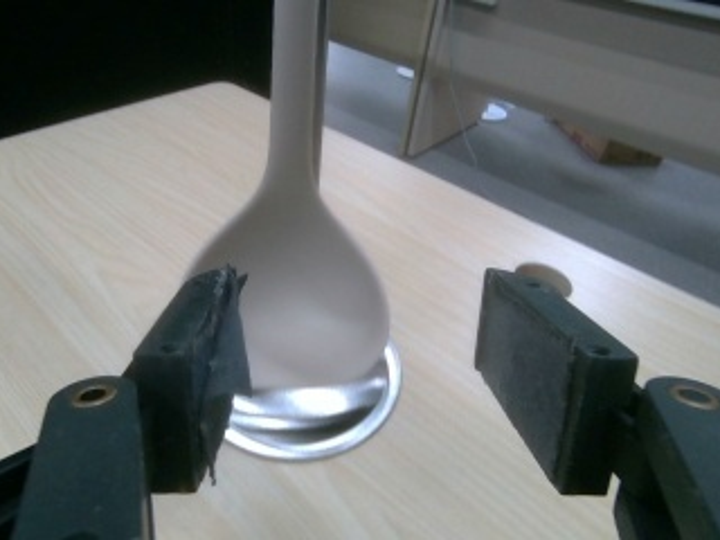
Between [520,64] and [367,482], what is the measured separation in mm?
1801

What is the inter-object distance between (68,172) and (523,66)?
65.37 inches

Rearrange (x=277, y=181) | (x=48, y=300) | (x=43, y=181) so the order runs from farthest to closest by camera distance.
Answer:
(x=43, y=181) > (x=48, y=300) > (x=277, y=181)

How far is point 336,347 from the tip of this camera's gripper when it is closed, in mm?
95

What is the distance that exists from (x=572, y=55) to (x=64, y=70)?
1548 mm

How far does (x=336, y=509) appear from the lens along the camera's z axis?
268 millimetres

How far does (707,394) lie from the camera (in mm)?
70

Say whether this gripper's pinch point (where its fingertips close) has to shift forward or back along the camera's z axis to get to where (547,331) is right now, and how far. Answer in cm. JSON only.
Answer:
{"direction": "back", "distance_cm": 3.1}

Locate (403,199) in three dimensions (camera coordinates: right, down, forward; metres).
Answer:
(0.046, -0.076, 0.534)

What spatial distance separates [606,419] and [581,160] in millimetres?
2564

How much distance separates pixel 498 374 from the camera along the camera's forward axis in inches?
3.88

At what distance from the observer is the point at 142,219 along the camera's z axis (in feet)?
1.490

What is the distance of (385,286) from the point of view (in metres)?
0.417

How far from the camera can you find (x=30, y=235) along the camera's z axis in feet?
1.370

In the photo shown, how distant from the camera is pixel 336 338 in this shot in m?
0.203

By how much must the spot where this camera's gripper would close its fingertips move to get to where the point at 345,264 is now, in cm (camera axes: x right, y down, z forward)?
(-0.4, -0.9, 8.4)

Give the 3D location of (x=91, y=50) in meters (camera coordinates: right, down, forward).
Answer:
(-0.381, -0.312, 0.658)

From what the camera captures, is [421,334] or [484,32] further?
[484,32]

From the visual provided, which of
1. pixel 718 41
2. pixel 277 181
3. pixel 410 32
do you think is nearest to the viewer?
pixel 277 181

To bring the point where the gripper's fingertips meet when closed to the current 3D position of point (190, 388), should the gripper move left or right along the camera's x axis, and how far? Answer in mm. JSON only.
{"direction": "left", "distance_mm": 23}

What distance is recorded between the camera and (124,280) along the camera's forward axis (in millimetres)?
386

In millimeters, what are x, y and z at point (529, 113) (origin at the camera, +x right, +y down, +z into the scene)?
(932, -866, 2797)

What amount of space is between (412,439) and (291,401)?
0.079 meters

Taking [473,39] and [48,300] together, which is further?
[473,39]

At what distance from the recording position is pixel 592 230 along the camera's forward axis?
1.909 meters

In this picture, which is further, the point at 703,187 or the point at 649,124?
the point at 703,187

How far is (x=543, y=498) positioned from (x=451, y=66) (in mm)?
1910
